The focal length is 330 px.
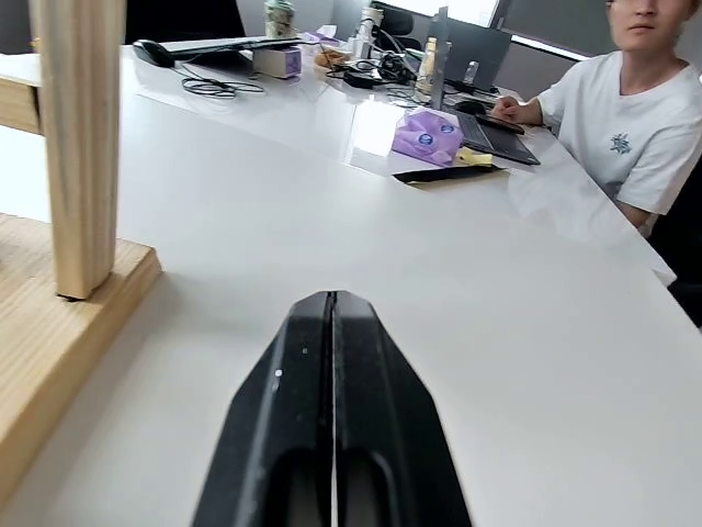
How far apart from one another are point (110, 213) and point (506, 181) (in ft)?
1.934

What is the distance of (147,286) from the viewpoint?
9.25 inches

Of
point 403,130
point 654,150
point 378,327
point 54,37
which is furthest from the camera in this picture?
point 654,150

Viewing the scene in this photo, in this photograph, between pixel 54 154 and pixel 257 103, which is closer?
pixel 54 154

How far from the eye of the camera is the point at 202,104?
54.4cm

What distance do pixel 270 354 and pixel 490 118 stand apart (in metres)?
1.063

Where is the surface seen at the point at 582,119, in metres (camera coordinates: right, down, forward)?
(0.629, -0.435, 0.885)

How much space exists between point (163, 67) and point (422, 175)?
54.9cm

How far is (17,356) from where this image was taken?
156 mm

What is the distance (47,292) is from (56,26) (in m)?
0.134

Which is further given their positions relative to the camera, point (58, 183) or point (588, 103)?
point (588, 103)

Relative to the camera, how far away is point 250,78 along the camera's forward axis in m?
0.708

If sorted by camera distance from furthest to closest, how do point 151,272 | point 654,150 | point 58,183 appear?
point 654,150 → point 151,272 → point 58,183

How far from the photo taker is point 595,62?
2.910 feet

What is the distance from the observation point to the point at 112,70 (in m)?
0.145

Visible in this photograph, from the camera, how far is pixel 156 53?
64.1cm

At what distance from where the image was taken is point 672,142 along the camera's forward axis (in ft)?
2.405

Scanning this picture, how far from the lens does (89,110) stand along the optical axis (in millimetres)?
145

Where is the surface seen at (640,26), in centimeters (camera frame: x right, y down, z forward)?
(66.8, -58.2, 73.6)

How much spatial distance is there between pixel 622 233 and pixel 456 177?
26.3cm

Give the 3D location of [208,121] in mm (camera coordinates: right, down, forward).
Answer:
(-204, -240, 497)

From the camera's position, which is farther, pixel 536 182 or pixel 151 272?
pixel 536 182

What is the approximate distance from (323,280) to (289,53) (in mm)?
718
